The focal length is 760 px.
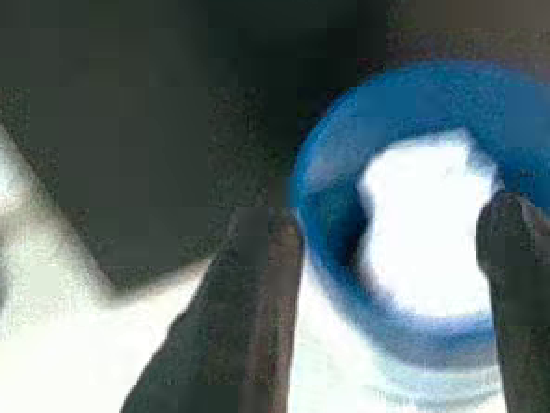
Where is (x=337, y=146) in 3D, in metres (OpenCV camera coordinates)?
(0.057, -0.056, 0.692)

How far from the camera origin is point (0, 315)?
33.91 inches

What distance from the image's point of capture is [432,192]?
691 millimetres

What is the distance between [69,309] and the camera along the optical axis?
85.4 cm

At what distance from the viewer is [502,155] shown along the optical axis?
74.4 cm

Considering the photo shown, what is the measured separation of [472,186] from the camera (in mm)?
699

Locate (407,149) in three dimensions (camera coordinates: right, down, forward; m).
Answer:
(0.127, -0.055, 0.715)

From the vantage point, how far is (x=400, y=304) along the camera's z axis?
2.223ft

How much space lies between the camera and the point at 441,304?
664 millimetres

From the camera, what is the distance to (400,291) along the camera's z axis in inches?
26.77

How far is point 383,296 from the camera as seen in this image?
2.273ft

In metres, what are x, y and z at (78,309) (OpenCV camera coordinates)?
(-0.210, 0.109, 0.853)
